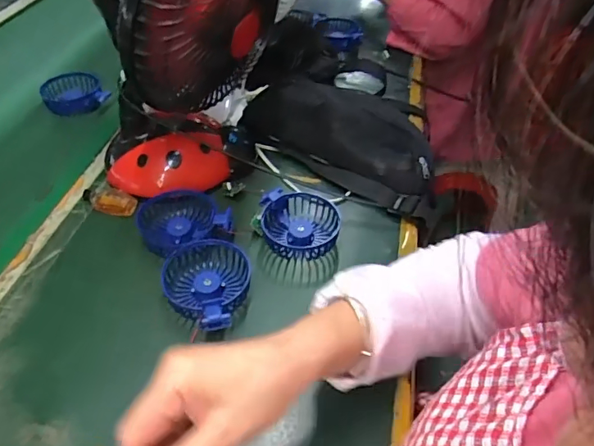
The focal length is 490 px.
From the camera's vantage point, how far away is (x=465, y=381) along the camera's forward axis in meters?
0.323

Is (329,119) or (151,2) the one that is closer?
(151,2)

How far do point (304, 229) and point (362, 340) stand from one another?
0.224 metres

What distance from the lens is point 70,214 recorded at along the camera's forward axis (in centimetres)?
58.5

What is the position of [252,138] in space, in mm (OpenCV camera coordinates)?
(-60, -115, 669)

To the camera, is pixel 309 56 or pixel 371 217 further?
pixel 309 56

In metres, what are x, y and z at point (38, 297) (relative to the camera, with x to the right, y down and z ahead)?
(-0.267, 0.077, 0.507)

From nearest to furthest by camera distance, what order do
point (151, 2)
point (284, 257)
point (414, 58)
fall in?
point (151, 2) < point (284, 257) < point (414, 58)

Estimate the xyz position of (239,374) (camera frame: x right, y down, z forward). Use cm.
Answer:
(-3.4, 8.9, 28.8)

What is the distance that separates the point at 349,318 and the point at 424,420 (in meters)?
0.084

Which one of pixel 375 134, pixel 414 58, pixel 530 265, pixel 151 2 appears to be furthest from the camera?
pixel 414 58

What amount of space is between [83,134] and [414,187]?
0.512 m

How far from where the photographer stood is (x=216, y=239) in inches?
20.53

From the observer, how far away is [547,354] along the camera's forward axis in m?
0.278

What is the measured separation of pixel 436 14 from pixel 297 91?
0.245 metres

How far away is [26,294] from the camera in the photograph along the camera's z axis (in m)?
0.501

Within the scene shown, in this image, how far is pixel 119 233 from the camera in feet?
1.879

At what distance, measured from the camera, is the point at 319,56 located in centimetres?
79.1

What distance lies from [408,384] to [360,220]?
0.724 ft

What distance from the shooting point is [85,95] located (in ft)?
2.453

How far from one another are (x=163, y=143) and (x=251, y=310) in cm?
23.1

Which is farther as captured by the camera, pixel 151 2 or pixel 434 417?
pixel 151 2

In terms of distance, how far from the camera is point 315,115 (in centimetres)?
65.6
